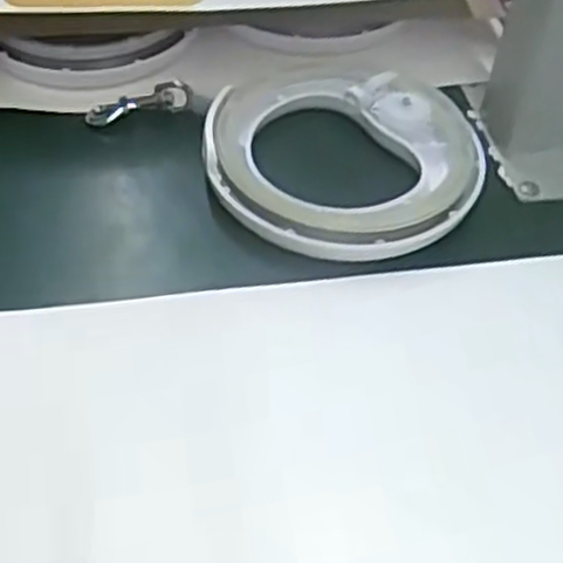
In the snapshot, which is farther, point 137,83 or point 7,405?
point 137,83

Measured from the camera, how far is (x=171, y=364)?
1.314 ft

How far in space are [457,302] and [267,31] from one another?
18.9 cm

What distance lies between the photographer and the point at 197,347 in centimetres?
39.8

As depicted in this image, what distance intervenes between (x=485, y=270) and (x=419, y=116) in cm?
8.7

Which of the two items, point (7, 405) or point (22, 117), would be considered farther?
point (22, 117)

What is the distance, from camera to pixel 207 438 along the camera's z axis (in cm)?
41.4

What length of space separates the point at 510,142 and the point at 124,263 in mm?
198

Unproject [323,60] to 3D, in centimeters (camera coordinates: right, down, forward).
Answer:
(2.5, -12.8, 50.4)

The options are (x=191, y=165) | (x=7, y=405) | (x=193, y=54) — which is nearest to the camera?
(x=7, y=405)

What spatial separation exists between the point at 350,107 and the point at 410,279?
10.4 centimetres

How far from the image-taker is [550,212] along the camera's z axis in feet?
1.42

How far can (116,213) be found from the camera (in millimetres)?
420

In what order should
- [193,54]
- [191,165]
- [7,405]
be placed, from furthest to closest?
[193,54] → [191,165] → [7,405]

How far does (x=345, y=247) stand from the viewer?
1.280 feet

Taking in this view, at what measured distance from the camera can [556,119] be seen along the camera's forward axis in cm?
43.4

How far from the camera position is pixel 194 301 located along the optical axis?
386 mm

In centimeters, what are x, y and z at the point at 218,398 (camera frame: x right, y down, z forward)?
(-2.9, 5.3, 40.9)

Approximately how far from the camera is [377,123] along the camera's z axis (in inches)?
17.42

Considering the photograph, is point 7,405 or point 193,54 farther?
point 193,54

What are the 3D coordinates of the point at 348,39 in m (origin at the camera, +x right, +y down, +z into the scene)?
(0.038, -0.138, 0.496)

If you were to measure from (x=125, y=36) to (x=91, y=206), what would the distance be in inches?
4.20

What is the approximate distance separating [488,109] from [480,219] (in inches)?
3.27
